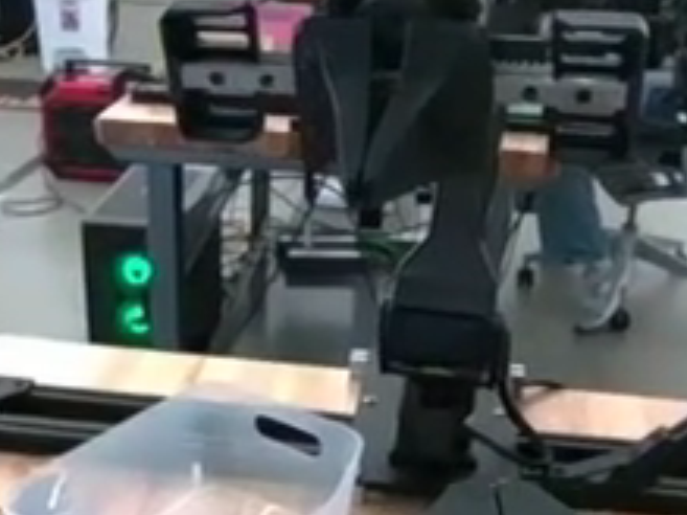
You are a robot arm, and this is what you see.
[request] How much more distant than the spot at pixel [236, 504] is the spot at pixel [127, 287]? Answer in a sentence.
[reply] Seen from the camera, the spot at pixel [127, 287] lies further off than the spot at pixel [236, 504] by about 158.0 cm.
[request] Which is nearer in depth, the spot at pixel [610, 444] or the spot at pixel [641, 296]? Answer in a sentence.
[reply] Between the spot at pixel [610, 444] and the spot at pixel [641, 296], the one that comes first in depth is the spot at pixel [610, 444].
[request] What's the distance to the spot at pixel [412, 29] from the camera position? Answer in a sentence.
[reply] The camera sees the spot at pixel [412, 29] at a depth of 37.7 cm.
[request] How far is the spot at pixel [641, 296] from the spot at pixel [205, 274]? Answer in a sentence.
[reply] distance from the spot at pixel [641, 296] to the spot at pixel [205, 274] is roughly 146.7 cm
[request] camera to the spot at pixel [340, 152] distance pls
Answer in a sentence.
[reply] In this image, the depth of the spot at pixel [340, 152] is roughly 35.0 cm.
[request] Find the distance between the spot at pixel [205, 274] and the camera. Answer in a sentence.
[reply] From the lens, the spot at pixel [205, 274] is about 223.3 cm away.
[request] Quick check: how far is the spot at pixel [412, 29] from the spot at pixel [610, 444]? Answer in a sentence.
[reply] The spot at pixel [610, 444] lies at a distance from the spot at pixel [412, 29] of about 48.6 cm.
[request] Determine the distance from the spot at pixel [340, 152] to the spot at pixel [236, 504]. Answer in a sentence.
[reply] Between the spot at pixel [340, 152] and the spot at pixel [236, 504], the distance is 41.3 cm.
